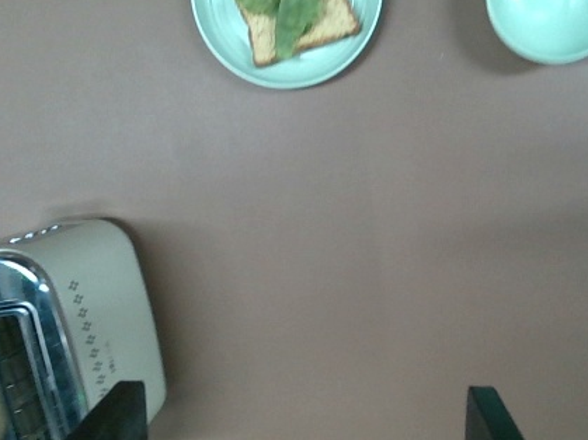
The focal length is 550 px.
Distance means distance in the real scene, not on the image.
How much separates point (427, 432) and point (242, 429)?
22.4 cm

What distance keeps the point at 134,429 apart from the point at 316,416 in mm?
544

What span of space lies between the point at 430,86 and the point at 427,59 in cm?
2.8

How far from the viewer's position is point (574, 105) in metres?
0.548

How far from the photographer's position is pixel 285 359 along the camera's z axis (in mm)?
650

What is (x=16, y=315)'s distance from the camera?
1.598 ft

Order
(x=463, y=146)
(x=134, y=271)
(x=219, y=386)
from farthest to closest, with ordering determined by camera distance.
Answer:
1. (x=219, y=386)
2. (x=134, y=271)
3. (x=463, y=146)

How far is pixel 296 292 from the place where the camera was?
2.075ft

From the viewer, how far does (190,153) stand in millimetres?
623

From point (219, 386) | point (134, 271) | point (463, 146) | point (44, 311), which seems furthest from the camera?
point (219, 386)

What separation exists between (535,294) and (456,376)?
13.1cm

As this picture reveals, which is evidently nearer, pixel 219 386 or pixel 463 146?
pixel 463 146

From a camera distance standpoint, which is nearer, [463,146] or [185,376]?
[463,146]

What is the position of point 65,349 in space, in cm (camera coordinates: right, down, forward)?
(-19.7, 11.2, 49.0)

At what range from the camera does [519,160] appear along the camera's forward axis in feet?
1.858

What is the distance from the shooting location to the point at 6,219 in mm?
672

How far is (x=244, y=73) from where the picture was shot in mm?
577

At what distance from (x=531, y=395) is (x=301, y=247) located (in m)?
0.318

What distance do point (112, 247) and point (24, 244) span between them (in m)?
0.099

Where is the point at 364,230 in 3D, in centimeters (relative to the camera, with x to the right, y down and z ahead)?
(7.9, 1.2, 60.7)

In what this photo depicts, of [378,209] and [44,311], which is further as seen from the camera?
[378,209]

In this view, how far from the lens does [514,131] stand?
0.562 meters

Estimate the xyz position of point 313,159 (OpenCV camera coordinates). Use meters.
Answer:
(0.023, -0.068, 0.602)
